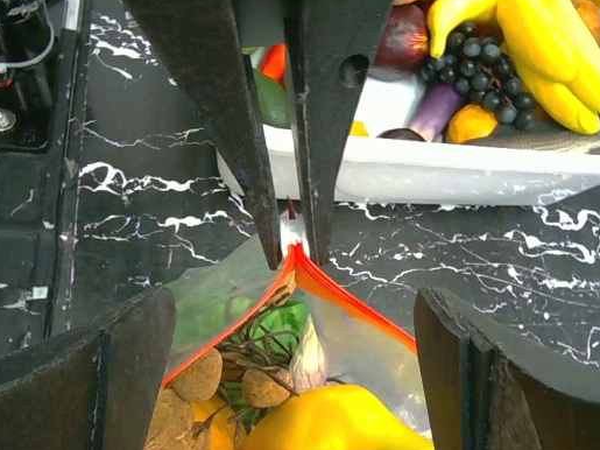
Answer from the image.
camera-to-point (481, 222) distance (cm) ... 52
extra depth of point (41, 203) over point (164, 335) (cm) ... 28
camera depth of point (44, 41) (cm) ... 42
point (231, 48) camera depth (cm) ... 11
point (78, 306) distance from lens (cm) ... 39
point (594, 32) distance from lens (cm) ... 47
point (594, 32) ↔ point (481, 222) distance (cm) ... 21
